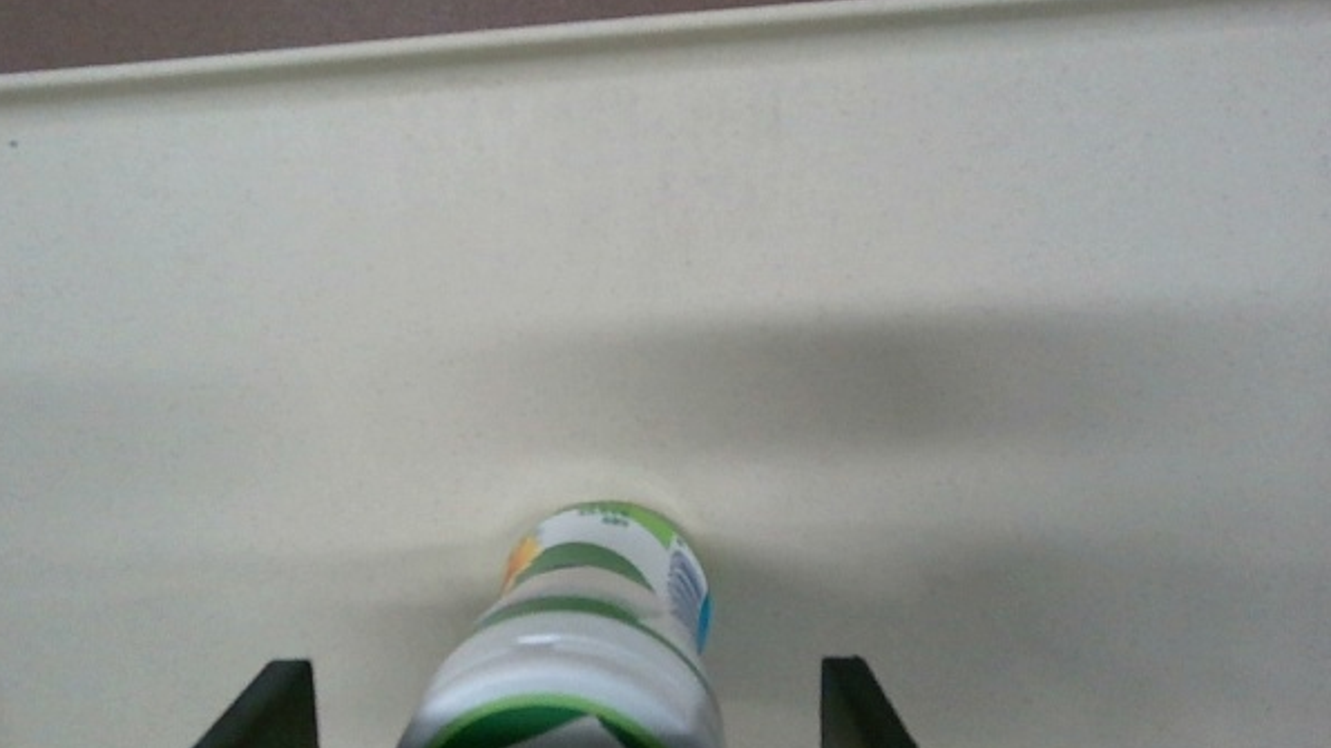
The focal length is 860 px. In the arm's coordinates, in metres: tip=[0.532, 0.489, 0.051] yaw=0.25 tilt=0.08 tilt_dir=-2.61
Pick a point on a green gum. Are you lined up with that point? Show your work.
Green gum: at (563, 746)
Spot straight below the gripper: (572, 665)
Gap right in the image ≈ 0.003 m
Gap up in the image ≈ 0.005 m (measured parallel to the ground, though from here the point appears below the landing spot)
Image right, in the arm's axes = (cos(yaw), sin(yaw)) = (cos(0.25), sin(0.25)) = (0.969, 0.247)
Image up, in the arm's axes = (-sin(yaw), cos(yaw)) = (-0.247, 0.969)
Move = gap right * image right + gap up * image up = 0.003 * (0.969, 0.247) + 0.005 * (-0.247, 0.969) = (0.002, 0.006) m
Target = tip + move = (0.532, 0.489) + (0.002, 0.006) = (0.534, 0.495) m
Distance to move = sqrt(0.002^2 + 0.006^2) = 0.006 m
Lined up (within 0.02 m)? 0.006 < 0.02, so yes
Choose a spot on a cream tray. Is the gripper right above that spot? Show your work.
Cream tray: at (907, 280)
Spot straight below the gripper: (572, 665)
Gap right in the image ≈ 0.070 m
Gap up in the image ≈ 0.066 m
Image right, in the arm's axes = (cos(yaw), sin(yaw)) = (cos(0.25), sin(0.25)) = (0.969, 0.247)
Image up, in the arm's axes = (-sin(yaw), cos(yaw)) = (-0.247, 0.969)
Move = gap right * image right + gap up * image up = 0.070 * (0.969, 0.247) + 0.066 * (-0.247, 0.969) = (0.052, 0.081) m
Target = tip + move = (0.532, 0.489) + (0.052, 0.081) = (0.584, 0.570) m
Distance to move = sqrt(0.052^2 + 0.081^2) = 0.096 m
Lined up (within 0.02 m)? 0.096 >= 0.02, so no
